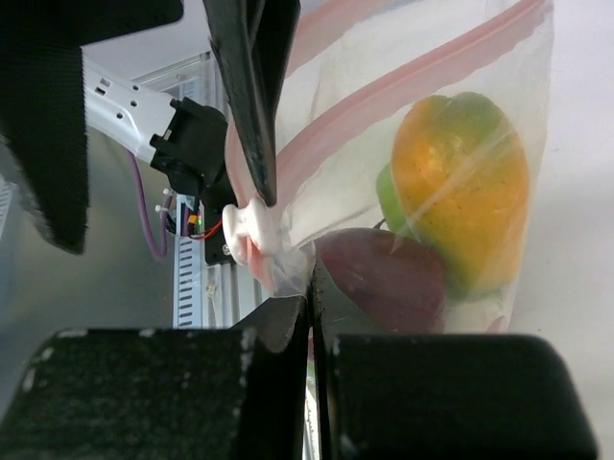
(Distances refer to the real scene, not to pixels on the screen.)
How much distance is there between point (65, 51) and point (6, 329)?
0.58 metres

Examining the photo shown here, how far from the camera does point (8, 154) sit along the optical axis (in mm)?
89

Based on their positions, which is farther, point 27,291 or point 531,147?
point 27,291

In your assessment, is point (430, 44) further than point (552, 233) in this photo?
Yes

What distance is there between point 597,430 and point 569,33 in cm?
44.9

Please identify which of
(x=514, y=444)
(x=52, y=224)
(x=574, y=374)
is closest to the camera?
(x=514, y=444)

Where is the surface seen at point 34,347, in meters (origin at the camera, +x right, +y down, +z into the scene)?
(-0.378, 0.157, 0.505)

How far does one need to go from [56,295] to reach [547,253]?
626mm

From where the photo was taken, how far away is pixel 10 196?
650 mm

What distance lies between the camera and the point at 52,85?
10.4 centimetres

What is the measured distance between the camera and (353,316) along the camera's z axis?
9.2 cm

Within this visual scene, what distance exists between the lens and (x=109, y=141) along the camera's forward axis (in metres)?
0.63

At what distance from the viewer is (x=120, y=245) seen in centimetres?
53.6

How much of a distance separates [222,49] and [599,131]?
464 mm

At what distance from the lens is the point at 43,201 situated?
9.7 cm

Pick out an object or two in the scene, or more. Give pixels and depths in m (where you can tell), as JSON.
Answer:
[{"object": "zipper", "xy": [413, 84]}, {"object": "zip-top bag", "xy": [432, 38], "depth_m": 0.521}]

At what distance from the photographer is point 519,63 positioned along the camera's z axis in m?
0.47

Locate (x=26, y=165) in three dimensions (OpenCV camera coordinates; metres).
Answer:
(-0.070, -0.017, 0.092)
